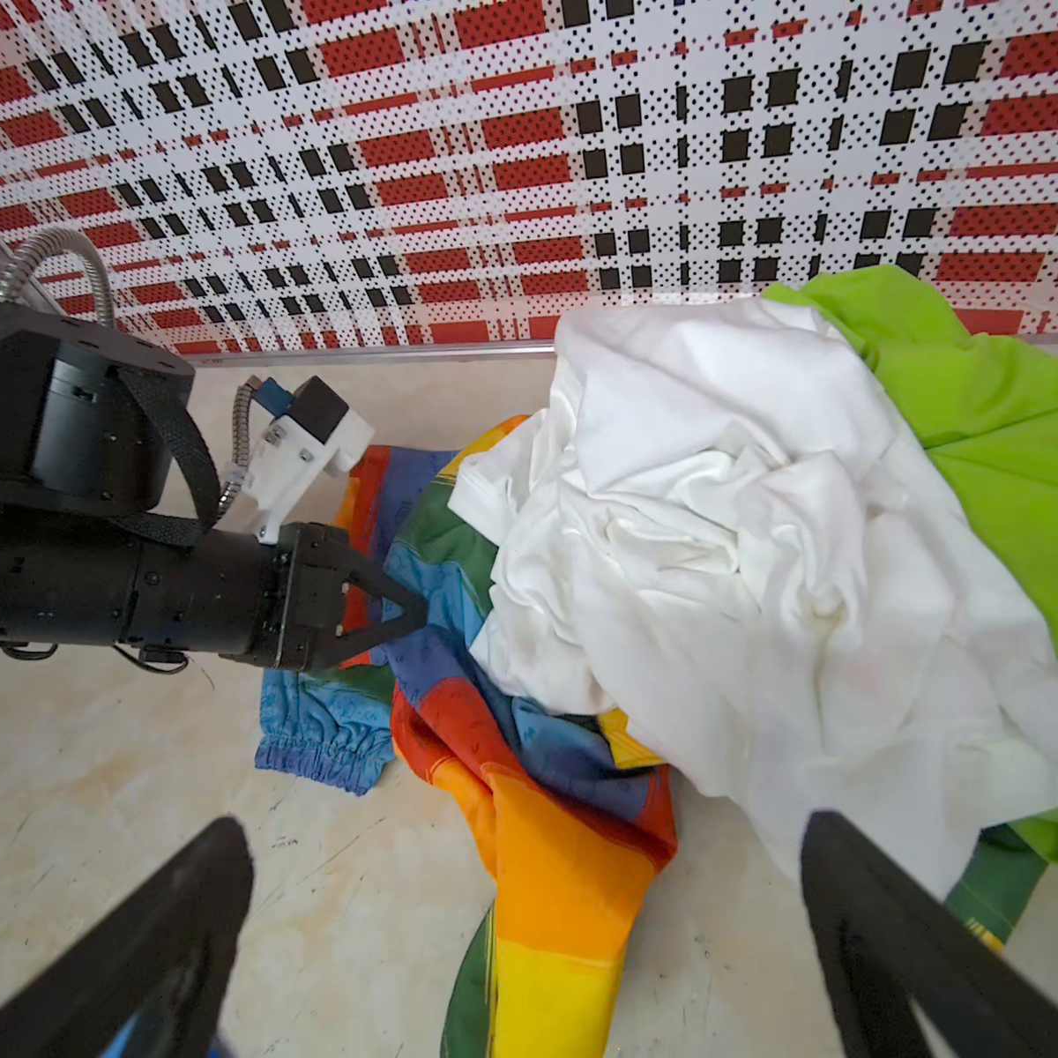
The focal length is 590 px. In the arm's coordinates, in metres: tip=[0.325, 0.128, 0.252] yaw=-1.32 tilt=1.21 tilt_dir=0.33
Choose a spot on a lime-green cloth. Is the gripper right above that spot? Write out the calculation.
Lime-green cloth: at (1054, 446)
Spot straight below the gripper: (617, 988)
Gap right in the picture ≈ 0.219 m
Gap up in the picture ≈ 0.172 m
Picture right, in the arm's axes = (cos(yaw), sin(yaw)) = (cos(-1.32), sin(-1.32)) = (0.248, -0.969)
Picture up, in the arm's axes = (-sin(yaw), cos(yaw)) = (0.969, 0.248)
Move = gap right × picture right + gap up × picture up = 0.219 × (0.248, -0.969) + 0.172 × (0.969, 0.248) = (0.221, -0.170) m
Goal = tip + move = (0.325, 0.128) + (0.221, -0.170) = (0.546, -0.042) m
Distance to move = √(0.221² + (-0.170)²) = 0.279 m
Lined up (within 0.02 m)? 0.279 ≥ 0.02, so no
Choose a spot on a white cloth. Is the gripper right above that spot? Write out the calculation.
White cloth: at (748, 578)
Spot straight below the gripper: (617, 988)
Gap right in the picture ≈ 0.073 m
Gap up in the picture ≈ 0.122 m
Picture right, in the arm's axes = (cos(yaw), sin(yaw)) = (cos(-1.32), sin(-1.32)) = (0.248, -0.969)
Picture up, in the arm's axes = (-sin(yaw), cos(yaw)) = (0.969, 0.248)
Move = gap right × picture right + gap up × picture up = 0.073 × (0.248, -0.969) + 0.122 × (0.969, 0.248) = (0.136, -0.040) m
Goal = tip + move = (0.325, 0.128) + (0.136, -0.040) = (0.461, 0.088) m
Distance to move = √(0.136² + (-0.040)²) = 0.142 m
Lined up (within 0.02 m)? 0.142 ≥ 0.02, so no
